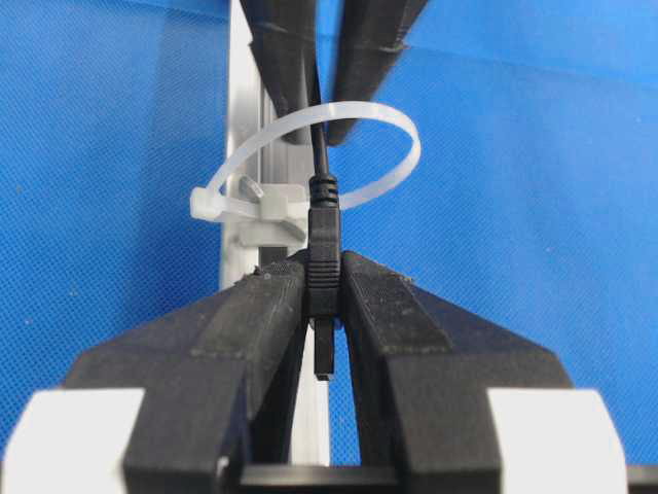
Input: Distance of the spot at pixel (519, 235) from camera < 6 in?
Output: no
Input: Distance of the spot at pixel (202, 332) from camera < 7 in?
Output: yes
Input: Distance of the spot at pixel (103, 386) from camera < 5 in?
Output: yes
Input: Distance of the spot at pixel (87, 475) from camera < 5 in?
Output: yes
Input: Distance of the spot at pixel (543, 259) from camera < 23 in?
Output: yes
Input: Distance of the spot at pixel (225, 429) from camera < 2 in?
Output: no
